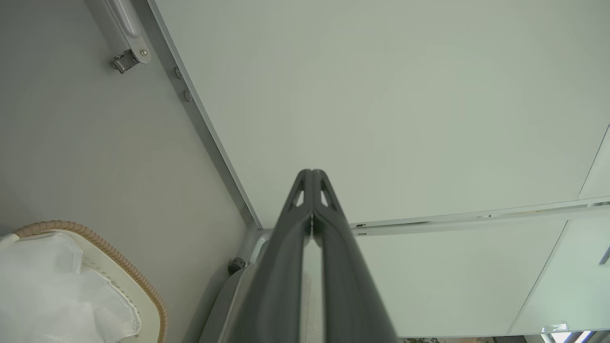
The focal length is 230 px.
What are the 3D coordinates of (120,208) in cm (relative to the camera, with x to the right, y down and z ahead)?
(-40.1, 9.9, 49.1)

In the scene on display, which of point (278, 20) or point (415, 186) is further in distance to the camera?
point (415, 186)

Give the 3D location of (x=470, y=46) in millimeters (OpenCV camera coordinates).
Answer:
(381, -268, 519)

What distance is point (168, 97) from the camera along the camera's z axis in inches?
26.17

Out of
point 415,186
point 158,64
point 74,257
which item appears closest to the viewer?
point 74,257

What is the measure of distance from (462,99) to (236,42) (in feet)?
1.96

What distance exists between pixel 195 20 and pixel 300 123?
0.37 metres

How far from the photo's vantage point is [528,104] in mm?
570

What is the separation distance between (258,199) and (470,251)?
848mm

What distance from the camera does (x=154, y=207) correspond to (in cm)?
57.4

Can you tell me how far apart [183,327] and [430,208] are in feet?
2.77

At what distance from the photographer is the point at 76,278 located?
33.0 centimetres

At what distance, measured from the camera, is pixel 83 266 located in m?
0.33

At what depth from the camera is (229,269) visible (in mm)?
834

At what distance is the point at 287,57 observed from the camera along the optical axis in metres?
0.59

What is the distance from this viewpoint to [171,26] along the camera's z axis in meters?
0.58

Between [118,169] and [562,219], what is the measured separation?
52.09 inches

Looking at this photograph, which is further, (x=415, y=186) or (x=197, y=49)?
(x=415, y=186)

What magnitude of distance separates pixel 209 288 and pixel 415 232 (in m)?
0.75

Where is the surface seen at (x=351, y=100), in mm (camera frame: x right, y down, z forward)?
(128, -172, 632)

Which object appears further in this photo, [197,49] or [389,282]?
[389,282]

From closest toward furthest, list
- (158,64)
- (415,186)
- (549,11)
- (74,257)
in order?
(74,257), (549,11), (158,64), (415,186)

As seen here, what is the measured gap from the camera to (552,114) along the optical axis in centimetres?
57.6
